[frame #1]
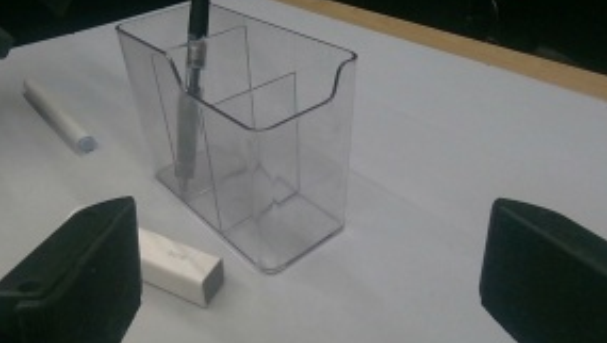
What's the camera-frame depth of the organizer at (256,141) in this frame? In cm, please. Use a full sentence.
The organizer at (256,141) has a depth from the camera of 18.6 centimetres.
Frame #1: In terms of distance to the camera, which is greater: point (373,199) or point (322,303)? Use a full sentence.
Between point (373,199) and point (322,303), the object deeper in the scene is point (373,199).
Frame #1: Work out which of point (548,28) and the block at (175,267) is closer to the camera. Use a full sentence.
From the camera's viewpoint, the closer of point (548,28) and the block at (175,267) is the block at (175,267).
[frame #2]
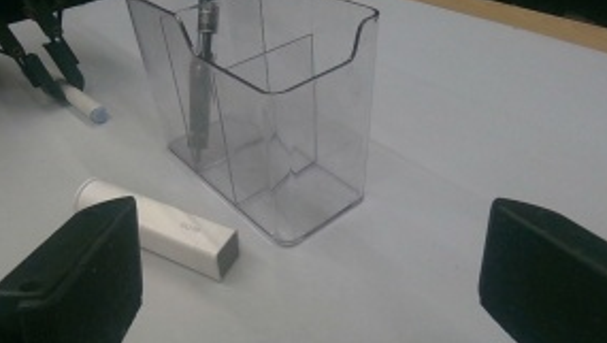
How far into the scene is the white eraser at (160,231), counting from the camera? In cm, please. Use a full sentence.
Along the camera's viewing axis, the white eraser at (160,231) is 21.1 centimetres out.
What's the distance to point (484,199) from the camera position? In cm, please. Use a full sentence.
As far as I can tell, point (484,199) is 25.4 centimetres from the camera.
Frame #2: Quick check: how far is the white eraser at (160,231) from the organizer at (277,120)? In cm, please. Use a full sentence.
The white eraser at (160,231) and the organizer at (277,120) are 8.0 centimetres apart.
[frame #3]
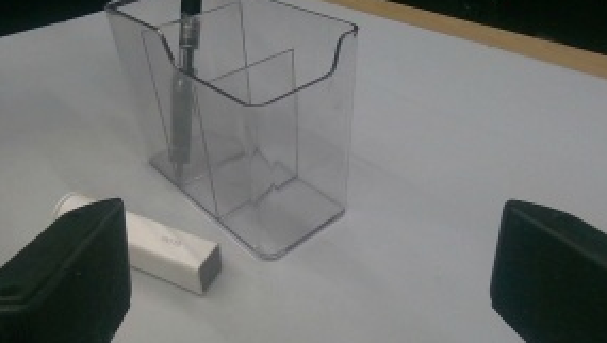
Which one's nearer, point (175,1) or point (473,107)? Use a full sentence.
Of point (175,1) and point (473,107), the shallower in depth is point (175,1).
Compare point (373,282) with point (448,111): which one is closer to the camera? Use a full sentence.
Measured from the camera, the closer of point (373,282) and point (448,111) is point (373,282).
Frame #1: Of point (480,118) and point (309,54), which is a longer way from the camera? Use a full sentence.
Between point (480,118) and point (309,54), the one lying at greater depth is point (480,118).
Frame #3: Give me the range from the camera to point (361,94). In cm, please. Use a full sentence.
Relative to the camera, point (361,94) sits at a depth of 36.7 centimetres.
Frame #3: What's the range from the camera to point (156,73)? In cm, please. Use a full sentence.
Point (156,73) sits 22.3 centimetres from the camera.
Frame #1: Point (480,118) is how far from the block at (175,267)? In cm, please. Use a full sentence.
distance from the block at (175,267) to point (480,118) is roughly 26.1 centimetres
